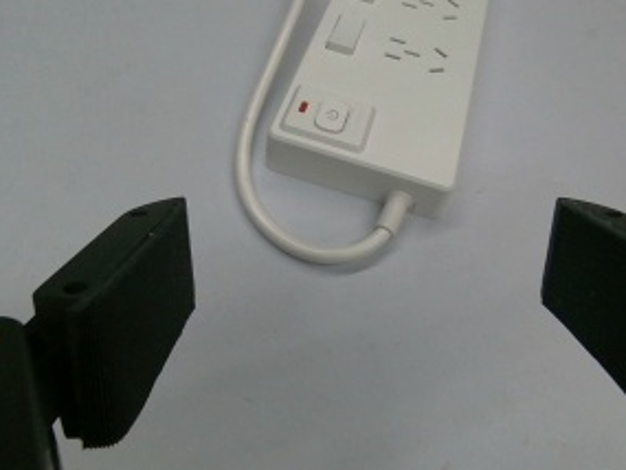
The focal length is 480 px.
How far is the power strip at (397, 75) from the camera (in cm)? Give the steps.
Physical size ~ 8.4 cm
Endpoints: (302, 57), (470, 90)
Size in the image = sqrt((470 - 302)**2 + (90 - 57)**2) = 171 px
Distance from the camera = focal length * physical size / size in the image = 480 * 8.4 / 171 = 23.6 cm
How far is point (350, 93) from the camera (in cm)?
22.5
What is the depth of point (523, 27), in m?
0.302
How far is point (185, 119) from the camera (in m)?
0.235
